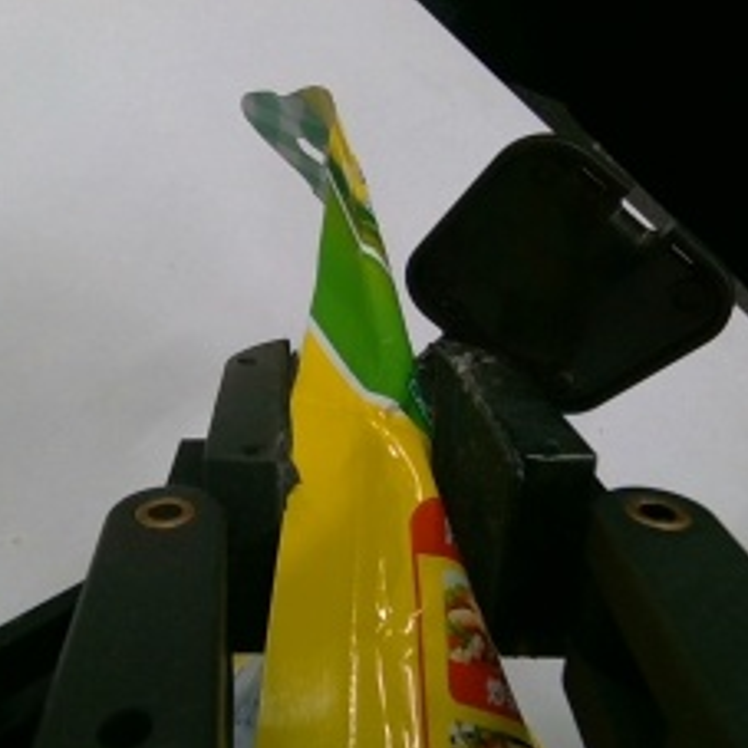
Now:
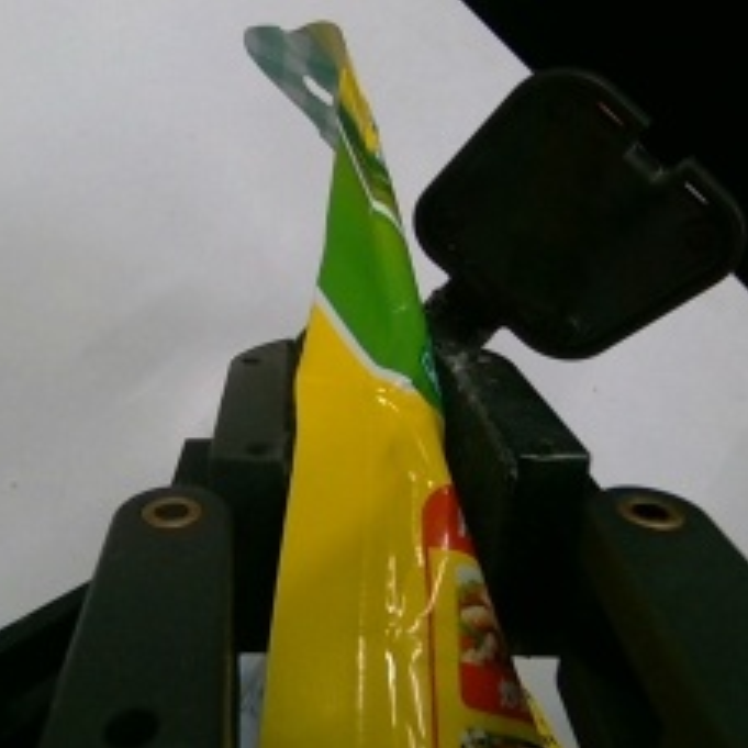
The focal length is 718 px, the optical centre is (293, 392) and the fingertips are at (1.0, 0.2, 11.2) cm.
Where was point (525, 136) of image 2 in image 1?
[511, 199]
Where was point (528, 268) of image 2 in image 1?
[520, 323]
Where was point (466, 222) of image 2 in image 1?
[457, 279]
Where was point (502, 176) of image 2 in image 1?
[490, 236]
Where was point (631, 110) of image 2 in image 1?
[613, 175]
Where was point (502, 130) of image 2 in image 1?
[488, 194]
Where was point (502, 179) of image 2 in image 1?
[490, 239]
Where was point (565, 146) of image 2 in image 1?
[551, 208]
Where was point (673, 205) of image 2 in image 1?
[661, 265]
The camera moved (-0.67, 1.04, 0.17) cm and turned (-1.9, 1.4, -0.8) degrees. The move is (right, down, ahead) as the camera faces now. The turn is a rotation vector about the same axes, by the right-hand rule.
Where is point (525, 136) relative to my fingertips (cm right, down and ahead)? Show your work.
Match in image 1: (511, 199)
Lens distortion: small
Corrected for the turn = (511, 199) rotated by (1.9, -1.4, 0.8) degrees = (497, 178)
Parallax in y = 178 - 136 = 42 px
Pixels from centre = 178 - 392 = -214 px
Depth = (focal length · move down - pixels from centre · move ahead) / parallax = (718 · 1.04 - (-214) · 0.17) / 42 = (746.72 - (-36.38)) / 42 = 783.1 / 42 = 18.6 cm
Right of the camera = (x - centre x) · depth / focal length = (525 - 293) · 18.6 / 718 = 6.0 cm
Down from the camera = (y - centre y) · depth / focal length = (136 - 392) · 18.6 / 718 = -6.6 cm
Offset = (right, down, depth) - fingertips = (6.0, -6.6, 18.6) - (1.0, 0.2, 11.2) = (5.0, -6.8, 7.4) cm
Between the fingers? no
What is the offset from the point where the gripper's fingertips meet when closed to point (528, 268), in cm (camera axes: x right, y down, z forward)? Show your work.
Match in image 1: (520, 323)
Lens distortion: small
Corrected for the turn = (520, 323) rotated by (1.9, -1.4, 0.8) degrees = (503, 303)
Parallax in y = 303 - 268 = 35 px
Pixels from centre = 303 - 392 = -89 px
Depth = (focal length · move down - pixels from centre · move ahead) / parallax = (718 · 1.04 - (-89) · 0.17) / 35 = (746.72 - (-15.13)) / 35 = 761.85 / 35 = 21.8 cm
Right of the camera = (x - centre x) · depth / focal length = (528 - 293) · 21.8 / 718 = 7.1 cm
Down from the camera = (y - centre y) · depth / focal length = (268 - 392) · 21.8 / 718 = -3.8 cm
Offset = (right, down, depth) - fingertips = (7.1, -3.8, 21.8) - (1.0, 0.2, 11.2) = (6.1, -4.0, 10.6) cm
Between the fingers? no
